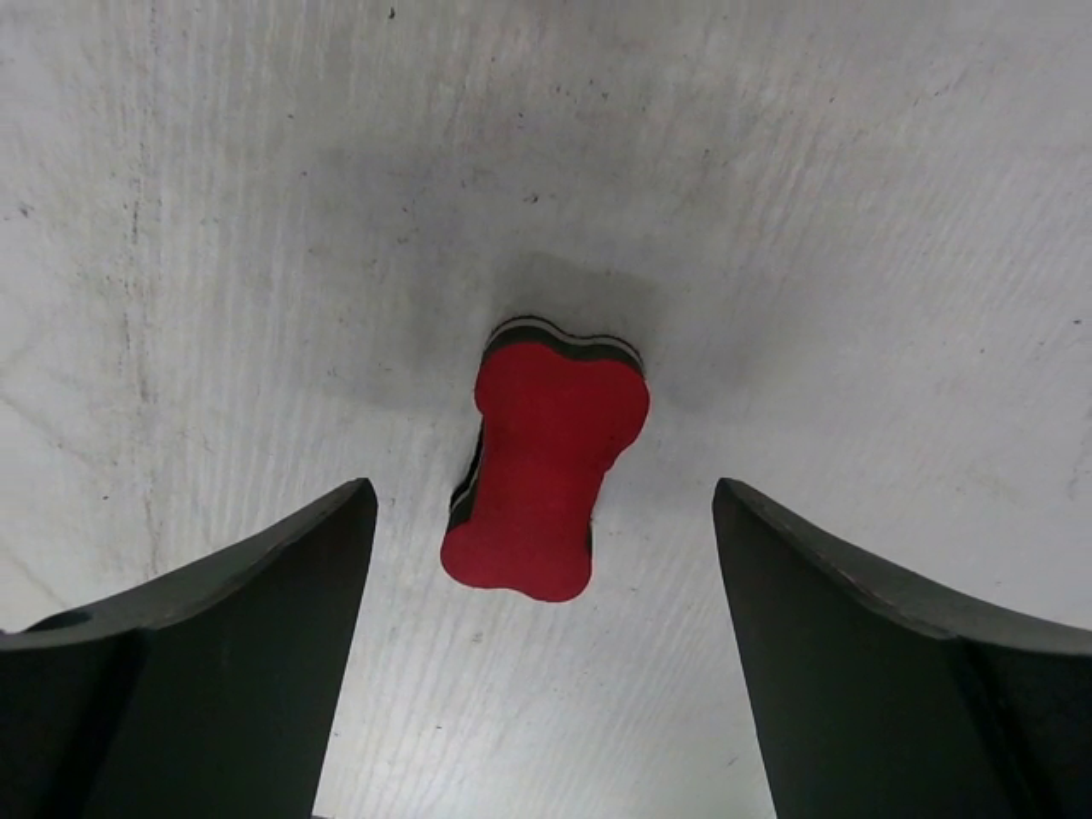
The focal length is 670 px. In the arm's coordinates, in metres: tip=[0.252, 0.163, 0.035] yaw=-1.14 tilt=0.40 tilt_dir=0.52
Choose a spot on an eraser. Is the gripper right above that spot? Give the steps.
Eraser: at (543, 461)
Where the gripper would land: (543, 474)
Offset right in the image ≈ 0.000 m
Offset up in the image ≈ 0.003 m
Image right, in the arm's axes = (cos(yaw), sin(yaw)) = (cos(-1.14), sin(-1.14)) = (0.418, -0.909)
Image up, in the arm's axes = (-sin(yaw), cos(yaw)) = (0.909, 0.418)
Move = offset right × image right + offset up × image up = 0.000 × (0.418, -0.909) + 0.003 × (0.909, 0.418) = (0.003, 0.001) m
New position = tip + move = (0.252, 0.163) + (0.003, 0.001) = (0.255, 0.164) m
Length of the move = √(0.003² + 0.001²) = 0.003 m
Lined up (within 0.02 m)? 0.003 < 0.02, so yes
